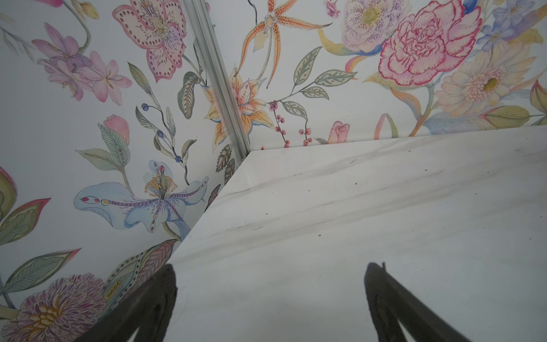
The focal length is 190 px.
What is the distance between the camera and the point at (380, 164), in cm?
around 35.2 cm

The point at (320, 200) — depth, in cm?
around 31.4 cm

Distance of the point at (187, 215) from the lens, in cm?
around 40.5 cm

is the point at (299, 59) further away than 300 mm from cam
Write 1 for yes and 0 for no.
1

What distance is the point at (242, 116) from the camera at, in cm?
around 54.5 cm

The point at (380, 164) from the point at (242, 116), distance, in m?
around 0.365 m

